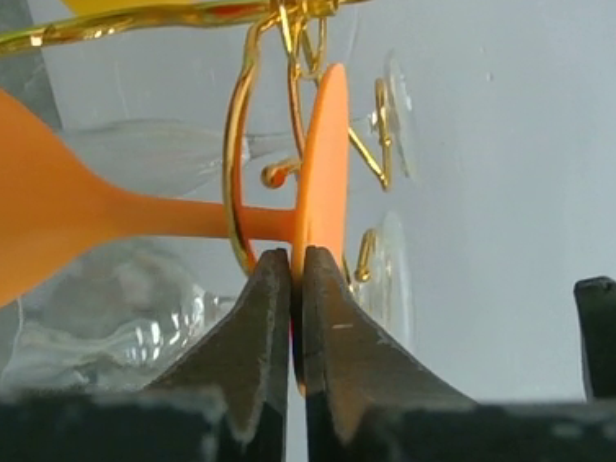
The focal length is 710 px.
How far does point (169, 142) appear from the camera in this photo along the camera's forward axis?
623mm

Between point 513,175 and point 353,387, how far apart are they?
523 millimetres

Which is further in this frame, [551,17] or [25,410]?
[551,17]

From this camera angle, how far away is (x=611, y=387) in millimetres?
276

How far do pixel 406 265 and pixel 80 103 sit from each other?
32.4 cm

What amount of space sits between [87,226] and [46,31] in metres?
0.16

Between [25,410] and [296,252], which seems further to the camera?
[296,252]

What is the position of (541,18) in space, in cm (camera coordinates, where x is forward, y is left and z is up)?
(51.9, -17.6, 16.0)

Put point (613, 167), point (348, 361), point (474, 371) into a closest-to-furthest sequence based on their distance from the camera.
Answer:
point (348, 361), point (613, 167), point (474, 371)

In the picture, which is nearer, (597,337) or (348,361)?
(348,361)

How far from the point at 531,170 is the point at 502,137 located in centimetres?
3.6

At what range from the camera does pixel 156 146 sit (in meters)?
0.62

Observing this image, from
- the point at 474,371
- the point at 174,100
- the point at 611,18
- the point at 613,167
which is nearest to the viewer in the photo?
the point at 611,18

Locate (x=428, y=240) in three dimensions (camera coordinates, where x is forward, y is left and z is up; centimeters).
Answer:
(61.6, -10.5, -0.8)

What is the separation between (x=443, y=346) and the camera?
25.81 inches

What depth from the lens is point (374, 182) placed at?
1.994 feet

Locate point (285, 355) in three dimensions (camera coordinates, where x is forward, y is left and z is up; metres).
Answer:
(0.097, 0.003, -0.017)

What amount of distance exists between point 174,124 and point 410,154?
0.21 metres

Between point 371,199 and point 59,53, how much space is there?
0.30 metres

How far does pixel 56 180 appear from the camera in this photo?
155 millimetres

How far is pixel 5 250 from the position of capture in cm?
15.3

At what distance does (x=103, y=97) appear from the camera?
2.055 ft

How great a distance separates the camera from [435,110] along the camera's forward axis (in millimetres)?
569
